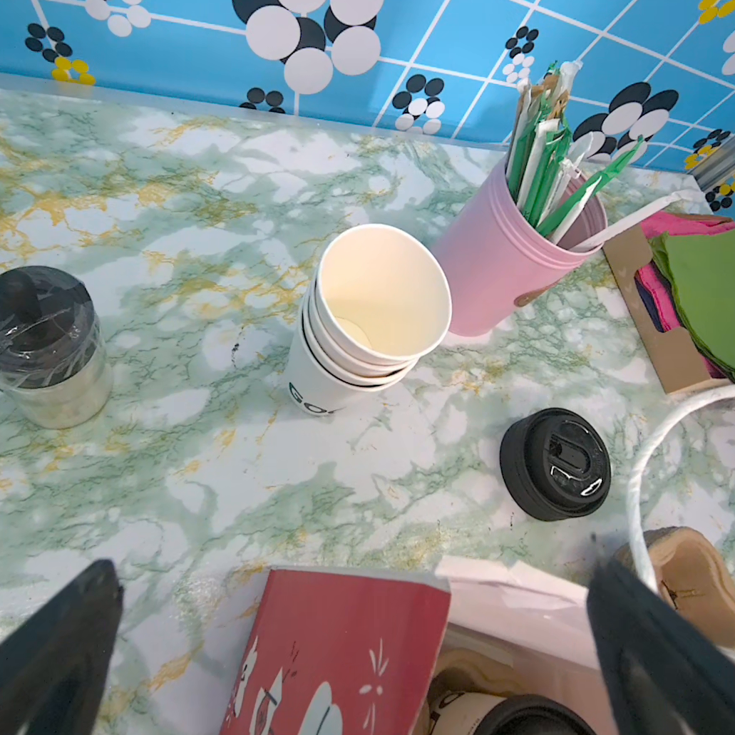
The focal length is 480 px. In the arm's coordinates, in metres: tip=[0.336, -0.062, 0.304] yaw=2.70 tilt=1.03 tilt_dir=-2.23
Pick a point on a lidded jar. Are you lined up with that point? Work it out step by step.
Lidded jar: pixel (41, 348)
Spot straight below the gripper: (207, 598)
Offset right in the picture ≈ -0.114 m
Offset up in the picture ≈ 0.111 m
Picture right, in the arm's axes = (cos(yaw), sin(yaw)) = (cos(2.70), sin(2.70)) = (-0.904, 0.427)
Picture up, in the arm's axes = (-sin(yaw), cos(yaw)) = (-0.427, -0.904)
Move = offset right × picture right + offset up × picture up = -0.114 × (-0.904, 0.427) + 0.111 × (-0.427, -0.904) = (0.056, -0.149) m
New position = tip + move = (0.336, -0.062) + (0.056, -0.149) = (0.392, -0.211) m
Distance to move = √(0.056² + (-0.149)²) = 0.159 m
Lined up (within 0.02 m)? 0.159 ≥ 0.02, so no
